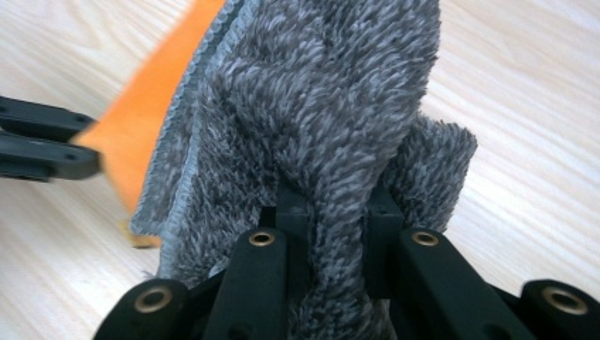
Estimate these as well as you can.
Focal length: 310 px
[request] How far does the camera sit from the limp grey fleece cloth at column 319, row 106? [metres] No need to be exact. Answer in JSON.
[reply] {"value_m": 0.08}
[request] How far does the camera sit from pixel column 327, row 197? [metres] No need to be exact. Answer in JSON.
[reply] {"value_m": 0.08}
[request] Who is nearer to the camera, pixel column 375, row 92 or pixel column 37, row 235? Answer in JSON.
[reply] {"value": "pixel column 375, row 92"}
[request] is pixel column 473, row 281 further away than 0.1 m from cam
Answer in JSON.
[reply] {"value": false}
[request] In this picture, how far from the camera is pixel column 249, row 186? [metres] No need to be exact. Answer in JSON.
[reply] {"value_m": 0.09}
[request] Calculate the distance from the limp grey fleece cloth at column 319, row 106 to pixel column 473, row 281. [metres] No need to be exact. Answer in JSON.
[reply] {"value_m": 0.05}
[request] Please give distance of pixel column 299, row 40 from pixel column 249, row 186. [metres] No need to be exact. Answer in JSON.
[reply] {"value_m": 0.04}
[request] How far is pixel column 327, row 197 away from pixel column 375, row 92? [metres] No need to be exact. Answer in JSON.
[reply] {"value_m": 0.03}
